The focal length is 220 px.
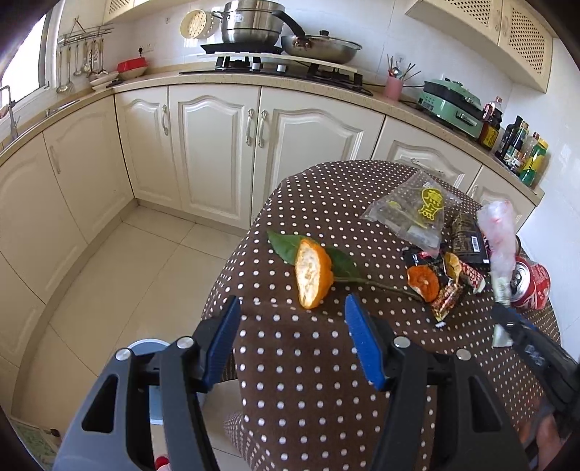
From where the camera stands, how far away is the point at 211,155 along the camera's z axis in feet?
2.663

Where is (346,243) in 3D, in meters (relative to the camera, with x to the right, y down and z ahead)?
(0.052, 0.001, 0.207)

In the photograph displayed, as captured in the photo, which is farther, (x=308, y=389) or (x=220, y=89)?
(x=220, y=89)

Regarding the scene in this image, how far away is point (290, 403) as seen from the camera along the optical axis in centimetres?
10.6

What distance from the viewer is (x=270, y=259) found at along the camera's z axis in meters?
0.181

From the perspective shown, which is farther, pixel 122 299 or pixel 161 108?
pixel 122 299

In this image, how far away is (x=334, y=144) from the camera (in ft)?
2.208

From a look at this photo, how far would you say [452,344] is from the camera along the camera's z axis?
141 millimetres

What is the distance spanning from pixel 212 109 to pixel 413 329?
33.40 inches

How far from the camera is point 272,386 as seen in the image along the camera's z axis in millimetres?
112

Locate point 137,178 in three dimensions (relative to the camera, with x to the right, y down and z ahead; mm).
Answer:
(-874, -359, 1004)

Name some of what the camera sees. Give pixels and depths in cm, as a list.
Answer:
- orange peel (313, 277): 14.2 cm

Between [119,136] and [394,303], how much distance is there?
132.5 cm

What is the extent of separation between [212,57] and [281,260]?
141.9 centimetres

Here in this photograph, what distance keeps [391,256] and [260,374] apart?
159 millimetres

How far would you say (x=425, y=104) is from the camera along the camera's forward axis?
669 mm

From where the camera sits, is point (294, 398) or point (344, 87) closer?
point (294, 398)

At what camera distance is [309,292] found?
143 millimetres
